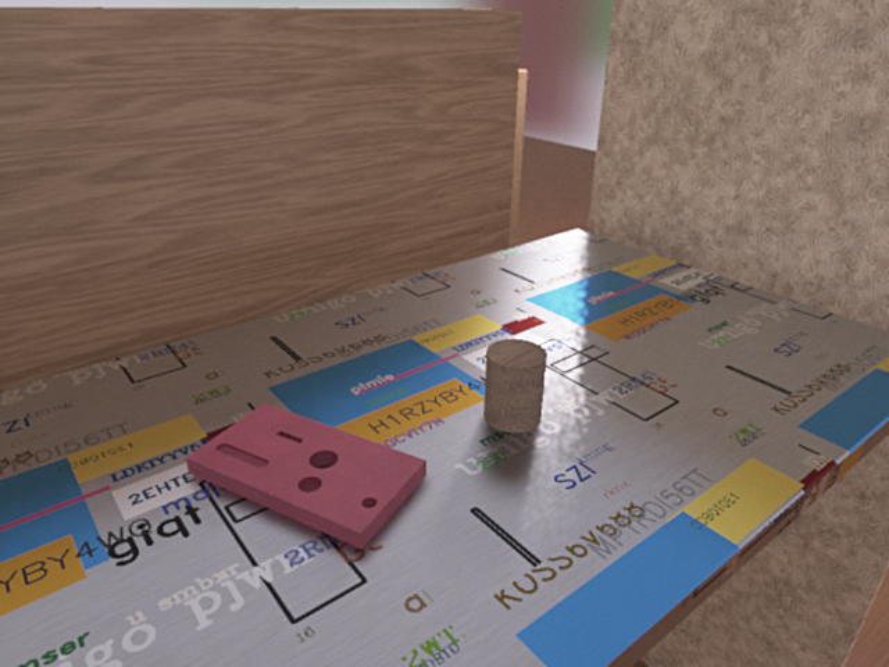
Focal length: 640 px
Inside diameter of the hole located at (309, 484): 18 mm
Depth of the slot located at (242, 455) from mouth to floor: 3 mm
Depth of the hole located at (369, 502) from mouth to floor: 7 mm
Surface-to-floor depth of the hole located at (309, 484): 7 mm
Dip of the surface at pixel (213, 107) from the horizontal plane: 90 degrees
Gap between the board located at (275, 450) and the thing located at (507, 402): 88 mm
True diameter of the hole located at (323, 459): 23 mm
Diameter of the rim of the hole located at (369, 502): 11 mm
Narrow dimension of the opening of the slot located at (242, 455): 11 mm
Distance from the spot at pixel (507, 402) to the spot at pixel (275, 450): 198 mm
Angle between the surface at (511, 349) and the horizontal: 0 degrees
